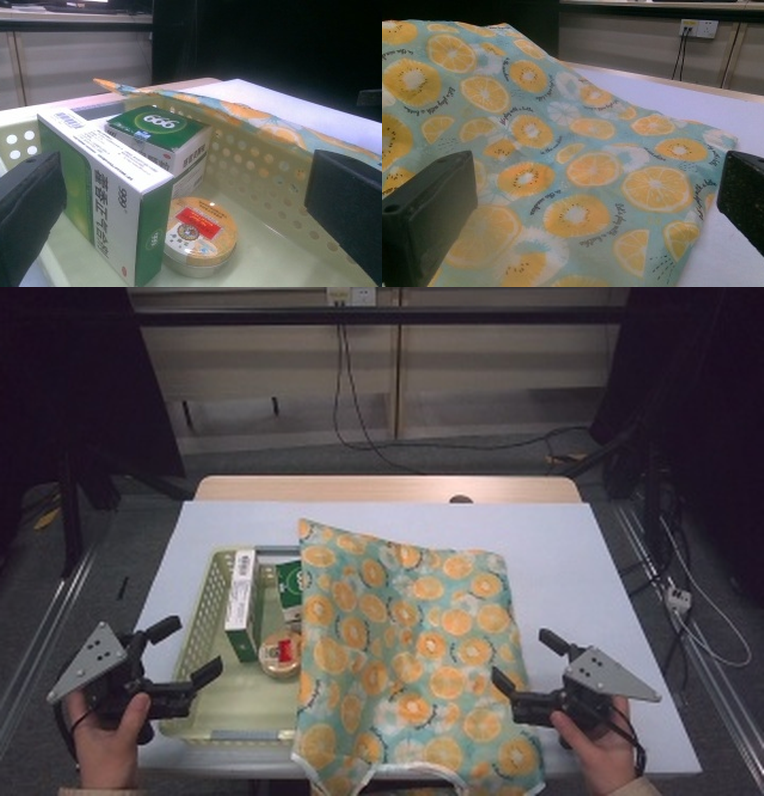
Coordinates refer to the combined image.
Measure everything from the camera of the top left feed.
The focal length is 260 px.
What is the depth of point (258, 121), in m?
0.209
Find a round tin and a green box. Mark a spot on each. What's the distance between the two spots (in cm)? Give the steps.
Round tin: at (201, 233), depth ≈ 21.3 cm
Green box: at (160, 135), depth ≈ 24.2 cm
Difference in the image plane ≈ 8.8 cm
Depth difference = 24.2 − 21.3 = 2.9 cm
Total distance = √(difference in the image plane² + depth difference²) = √(8.8² + 2.9²) = 9.3 cm
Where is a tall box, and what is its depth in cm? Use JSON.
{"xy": [102, 191], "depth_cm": 17.9}
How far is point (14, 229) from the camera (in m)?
0.063
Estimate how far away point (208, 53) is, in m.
1.361
